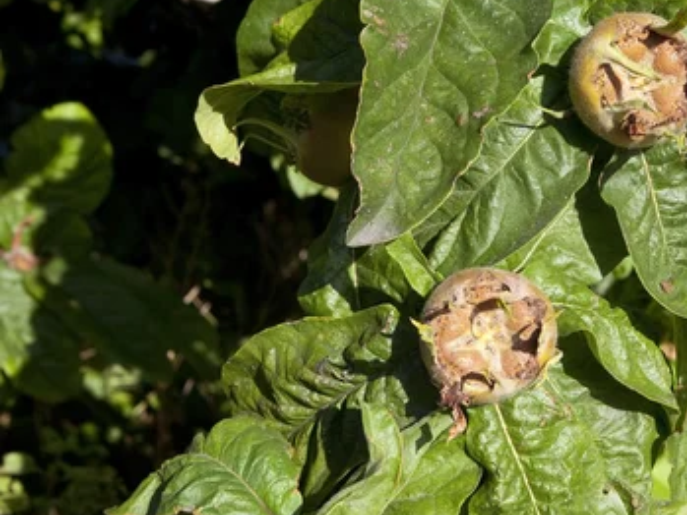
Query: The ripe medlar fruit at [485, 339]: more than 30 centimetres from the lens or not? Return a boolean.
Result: true
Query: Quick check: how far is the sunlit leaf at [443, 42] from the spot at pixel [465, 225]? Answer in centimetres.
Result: 5.3
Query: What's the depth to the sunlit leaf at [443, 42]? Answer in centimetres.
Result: 53.4
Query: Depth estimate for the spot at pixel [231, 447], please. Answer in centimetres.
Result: 55.1
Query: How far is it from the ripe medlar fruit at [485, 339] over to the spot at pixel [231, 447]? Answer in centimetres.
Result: 8.9
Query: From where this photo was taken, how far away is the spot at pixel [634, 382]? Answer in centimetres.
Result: 54.0
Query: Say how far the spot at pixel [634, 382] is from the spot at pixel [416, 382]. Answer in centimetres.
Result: 6.2
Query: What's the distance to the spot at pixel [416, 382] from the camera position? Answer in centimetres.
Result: 53.7
